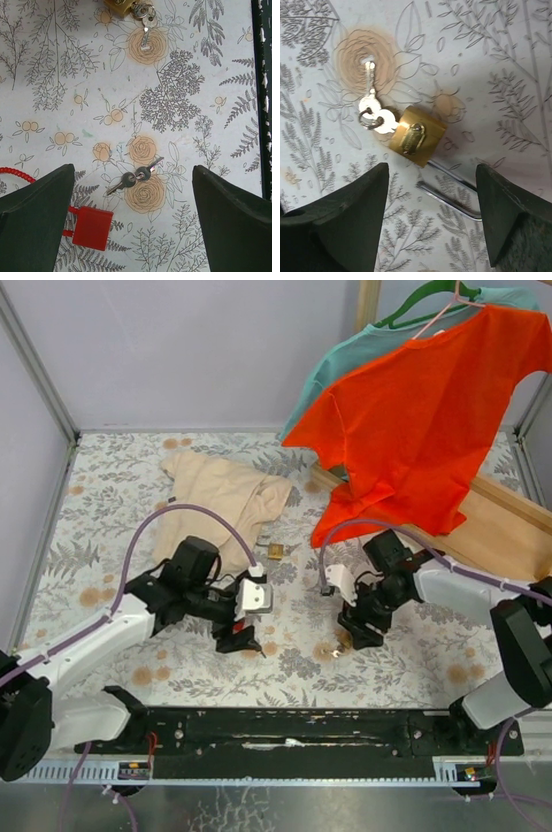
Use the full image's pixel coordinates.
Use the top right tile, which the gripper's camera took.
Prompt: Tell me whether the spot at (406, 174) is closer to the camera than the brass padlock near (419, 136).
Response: no

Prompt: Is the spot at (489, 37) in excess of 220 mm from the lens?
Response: no

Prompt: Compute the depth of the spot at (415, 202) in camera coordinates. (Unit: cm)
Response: 17.1 cm.

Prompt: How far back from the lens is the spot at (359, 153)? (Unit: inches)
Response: Somewhere near 6.7 in.

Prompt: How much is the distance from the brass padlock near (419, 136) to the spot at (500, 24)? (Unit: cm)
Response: roughly 7.3 cm

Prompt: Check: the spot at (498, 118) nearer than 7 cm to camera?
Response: no

